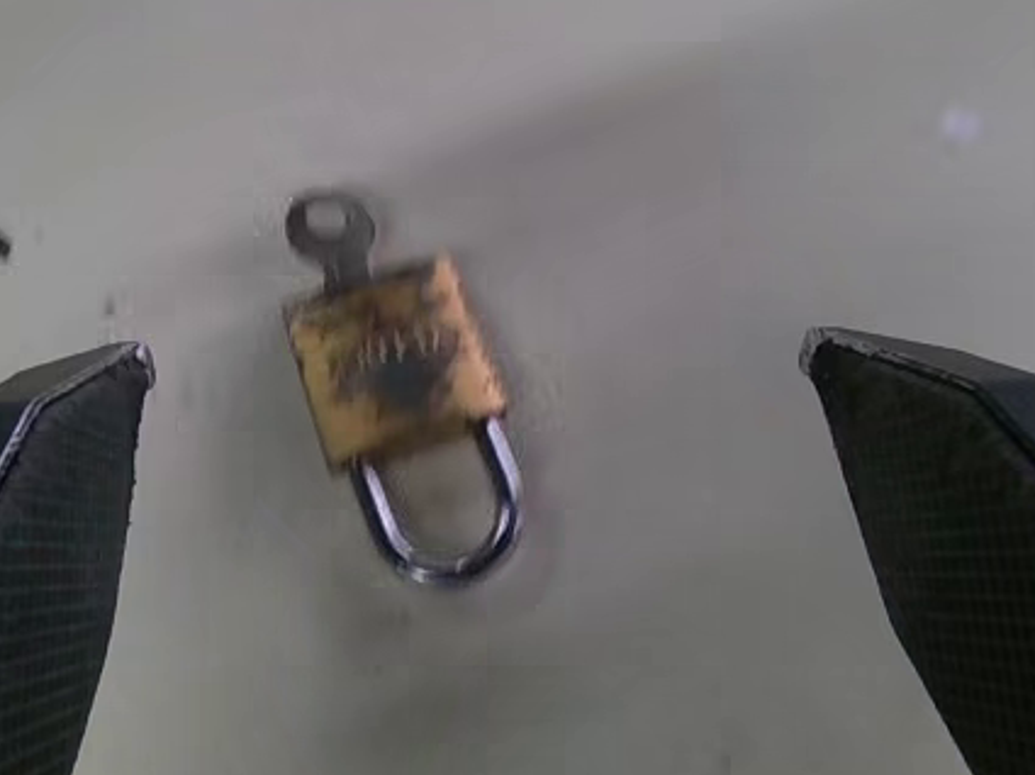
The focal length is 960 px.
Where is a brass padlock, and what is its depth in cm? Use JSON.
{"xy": [395, 364], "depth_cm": 11.6}
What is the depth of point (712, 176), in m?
0.124
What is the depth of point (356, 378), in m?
0.116
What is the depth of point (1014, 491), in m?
0.070
